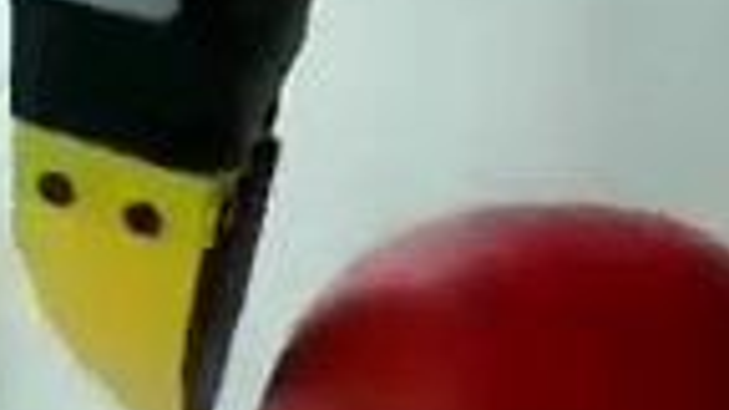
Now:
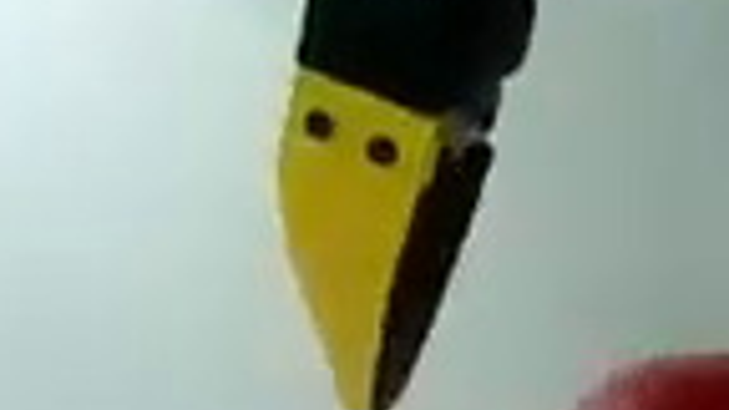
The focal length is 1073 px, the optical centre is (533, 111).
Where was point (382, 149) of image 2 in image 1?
moved
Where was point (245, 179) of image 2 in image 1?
out of view
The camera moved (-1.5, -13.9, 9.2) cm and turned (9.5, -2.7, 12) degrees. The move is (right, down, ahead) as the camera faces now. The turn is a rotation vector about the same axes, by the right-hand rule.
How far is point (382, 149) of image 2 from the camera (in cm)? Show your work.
Same point in image 1: it moved, so can't triangulate
Estimated depth ≈ 13.9 cm
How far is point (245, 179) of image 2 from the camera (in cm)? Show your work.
Same point in image 1: out of view, so can't triangulate
Estimated depth ≈ 30.3 cm
